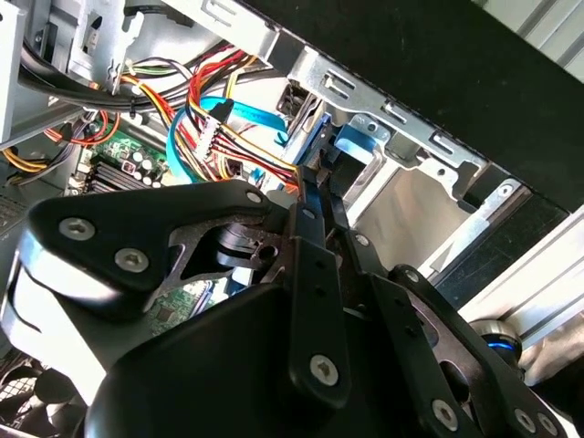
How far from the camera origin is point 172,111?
0.752 ft

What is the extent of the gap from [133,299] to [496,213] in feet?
0.463

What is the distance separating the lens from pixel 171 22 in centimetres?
27.3

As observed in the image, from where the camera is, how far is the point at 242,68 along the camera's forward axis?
223 millimetres

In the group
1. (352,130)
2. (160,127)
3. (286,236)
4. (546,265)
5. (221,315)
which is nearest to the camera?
(221,315)

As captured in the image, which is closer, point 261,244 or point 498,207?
point 261,244

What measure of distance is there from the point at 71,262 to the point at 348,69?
100 millimetres

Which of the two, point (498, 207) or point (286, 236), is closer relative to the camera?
point (286, 236)

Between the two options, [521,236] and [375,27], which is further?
[521,236]

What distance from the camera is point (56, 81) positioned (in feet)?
0.697

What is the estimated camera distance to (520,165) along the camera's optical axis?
0.132 meters

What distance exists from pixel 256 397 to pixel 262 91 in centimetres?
26.3

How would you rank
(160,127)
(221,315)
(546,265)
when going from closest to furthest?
(221,315), (160,127), (546,265)

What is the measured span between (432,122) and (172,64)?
0.694 ft

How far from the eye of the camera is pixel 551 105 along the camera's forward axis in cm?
12.1

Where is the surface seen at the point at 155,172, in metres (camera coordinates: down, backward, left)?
(-0.040, -0.322, 0.121)

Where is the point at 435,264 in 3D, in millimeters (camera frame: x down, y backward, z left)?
(21, -165, -66)

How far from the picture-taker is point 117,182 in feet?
1.070

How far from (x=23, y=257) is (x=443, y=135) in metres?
0.132

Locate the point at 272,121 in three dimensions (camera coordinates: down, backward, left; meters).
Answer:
(-0.054, -0.205, 0.011)

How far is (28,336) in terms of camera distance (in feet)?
0.258

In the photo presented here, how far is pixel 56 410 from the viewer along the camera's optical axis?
321 mm

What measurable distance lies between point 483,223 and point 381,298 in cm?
8.3
